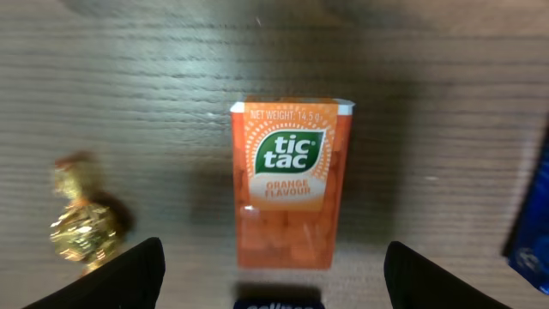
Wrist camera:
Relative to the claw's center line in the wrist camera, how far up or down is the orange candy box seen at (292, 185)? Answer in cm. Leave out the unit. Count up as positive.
2.4
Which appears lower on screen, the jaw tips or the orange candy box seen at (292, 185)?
the jaw tips
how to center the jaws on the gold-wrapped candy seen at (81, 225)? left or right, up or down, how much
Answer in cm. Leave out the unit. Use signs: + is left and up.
[6.8, 0.8]
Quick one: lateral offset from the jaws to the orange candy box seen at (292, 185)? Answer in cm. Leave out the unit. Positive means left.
-0.7
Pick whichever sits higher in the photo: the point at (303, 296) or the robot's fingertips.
the robot's fingertips
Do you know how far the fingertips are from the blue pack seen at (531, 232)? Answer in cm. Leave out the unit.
10.7
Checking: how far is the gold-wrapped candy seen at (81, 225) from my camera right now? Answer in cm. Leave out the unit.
9.9
